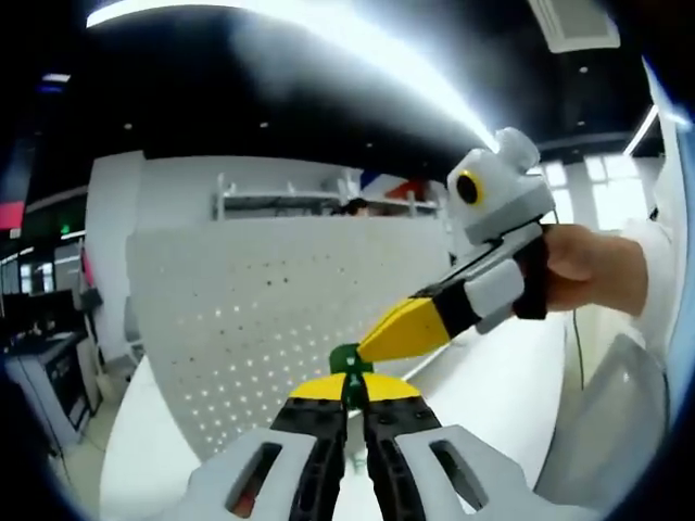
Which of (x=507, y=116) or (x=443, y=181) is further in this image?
(x=443, y=181)

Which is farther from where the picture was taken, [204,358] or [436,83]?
[436,83]

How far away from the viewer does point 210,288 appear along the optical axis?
0.251 meters

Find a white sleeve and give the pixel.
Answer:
(665,249)

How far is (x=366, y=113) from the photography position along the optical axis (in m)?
2.281

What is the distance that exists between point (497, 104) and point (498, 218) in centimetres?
340.5

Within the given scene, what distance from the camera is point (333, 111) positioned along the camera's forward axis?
84.59 inches

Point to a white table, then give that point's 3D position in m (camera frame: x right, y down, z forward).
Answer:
(501,391), at (0.303, 0.254, 0.340)

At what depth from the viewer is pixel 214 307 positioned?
25.3 cm

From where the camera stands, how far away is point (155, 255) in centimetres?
20.5

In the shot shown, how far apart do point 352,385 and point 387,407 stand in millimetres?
37

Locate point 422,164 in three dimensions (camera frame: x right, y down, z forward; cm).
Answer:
(137.2, -191.3, 394.5)

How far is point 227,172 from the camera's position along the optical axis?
2.456 m

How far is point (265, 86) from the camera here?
152.5 cm

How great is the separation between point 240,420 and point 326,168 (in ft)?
11.808

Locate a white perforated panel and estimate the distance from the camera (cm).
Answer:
[272,315], 30.4 cm

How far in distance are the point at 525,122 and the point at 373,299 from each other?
4.099m

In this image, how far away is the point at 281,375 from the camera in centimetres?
30.5

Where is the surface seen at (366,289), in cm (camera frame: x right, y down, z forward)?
(2.9, 4.4, 42.0)

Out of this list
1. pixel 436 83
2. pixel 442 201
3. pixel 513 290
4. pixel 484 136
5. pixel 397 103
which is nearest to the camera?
pixel 513 290
